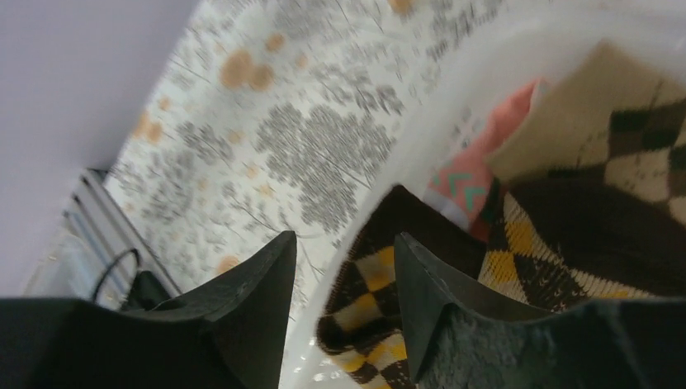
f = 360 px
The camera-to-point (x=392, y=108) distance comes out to 29.3 cm.
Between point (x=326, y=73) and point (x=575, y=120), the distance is 22.5 cm.
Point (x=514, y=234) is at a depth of 14.9 cm.
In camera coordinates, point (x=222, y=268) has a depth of 35.4 cm.
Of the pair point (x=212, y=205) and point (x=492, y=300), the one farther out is point (x=212, y=205).
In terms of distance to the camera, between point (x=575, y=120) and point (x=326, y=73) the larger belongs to point (x=326, y=73).
